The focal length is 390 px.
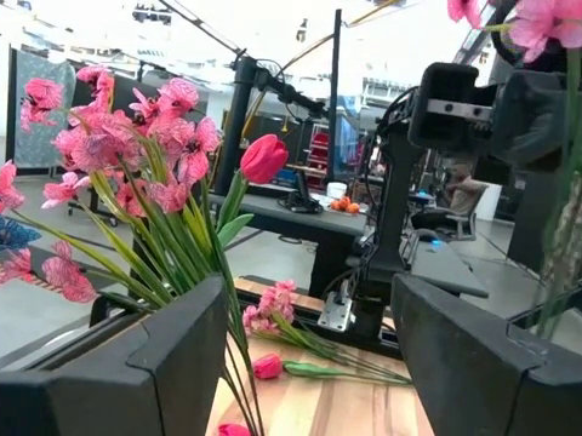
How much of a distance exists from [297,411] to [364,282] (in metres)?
0.255

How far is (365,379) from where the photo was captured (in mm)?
596

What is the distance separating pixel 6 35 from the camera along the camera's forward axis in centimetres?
460.6

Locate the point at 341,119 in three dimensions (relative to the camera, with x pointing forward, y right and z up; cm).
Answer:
(103.1, 13.0, 25.7)

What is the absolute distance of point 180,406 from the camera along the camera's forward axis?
6.8 cm

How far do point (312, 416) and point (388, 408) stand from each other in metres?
0.116

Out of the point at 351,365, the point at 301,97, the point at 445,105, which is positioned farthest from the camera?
the point at 301,97

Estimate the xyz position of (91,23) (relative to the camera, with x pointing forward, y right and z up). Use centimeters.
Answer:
(479.6, -249.4, 243.4)

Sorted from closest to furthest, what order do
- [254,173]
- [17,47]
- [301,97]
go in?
1. [254,173]
2. [301,97]
3. [17,47]

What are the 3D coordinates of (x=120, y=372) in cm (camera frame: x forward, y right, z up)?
(5.6, -2.5, -2.2)

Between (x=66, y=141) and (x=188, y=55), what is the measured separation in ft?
17.405

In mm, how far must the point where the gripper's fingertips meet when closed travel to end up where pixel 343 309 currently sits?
685

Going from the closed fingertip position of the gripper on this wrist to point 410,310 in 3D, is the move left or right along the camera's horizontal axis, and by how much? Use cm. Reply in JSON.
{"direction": "right", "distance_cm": 2.3}

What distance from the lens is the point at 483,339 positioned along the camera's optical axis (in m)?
0.069

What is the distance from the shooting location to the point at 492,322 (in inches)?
2.99

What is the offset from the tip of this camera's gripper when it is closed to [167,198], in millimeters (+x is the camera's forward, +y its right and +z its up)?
(92, -70, 30)

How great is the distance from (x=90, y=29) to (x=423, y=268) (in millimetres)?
5340

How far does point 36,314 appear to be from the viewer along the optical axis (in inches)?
82.05

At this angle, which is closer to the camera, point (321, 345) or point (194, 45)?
point (321, 345)

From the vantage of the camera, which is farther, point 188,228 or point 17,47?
point 17,47

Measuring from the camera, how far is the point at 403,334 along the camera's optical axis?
9.8cm

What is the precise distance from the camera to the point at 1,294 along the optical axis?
2218 millimetres

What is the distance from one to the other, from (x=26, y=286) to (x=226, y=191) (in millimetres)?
1978

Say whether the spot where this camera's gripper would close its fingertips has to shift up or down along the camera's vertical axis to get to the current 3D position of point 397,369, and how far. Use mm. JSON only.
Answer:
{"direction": "down", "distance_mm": 227}

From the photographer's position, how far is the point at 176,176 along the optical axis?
0.204 m

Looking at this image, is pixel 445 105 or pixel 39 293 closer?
pixel 445 105

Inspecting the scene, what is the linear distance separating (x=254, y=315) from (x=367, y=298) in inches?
7.97
